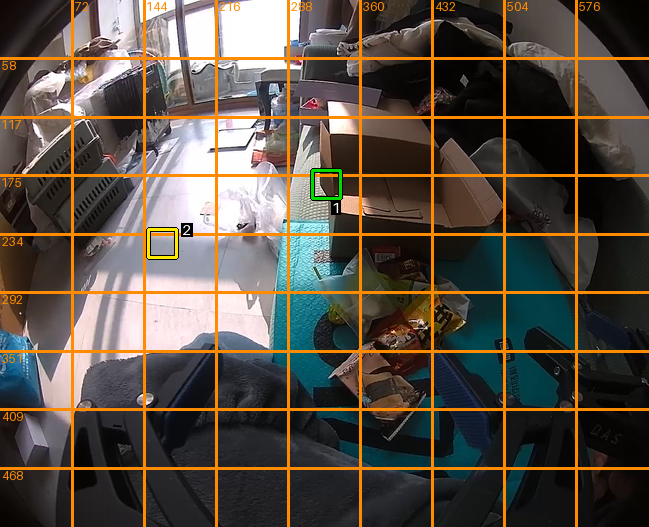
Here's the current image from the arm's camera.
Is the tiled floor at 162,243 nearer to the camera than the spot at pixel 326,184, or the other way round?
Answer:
spot at pixel 326,184
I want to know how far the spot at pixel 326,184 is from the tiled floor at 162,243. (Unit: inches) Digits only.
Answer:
32.7
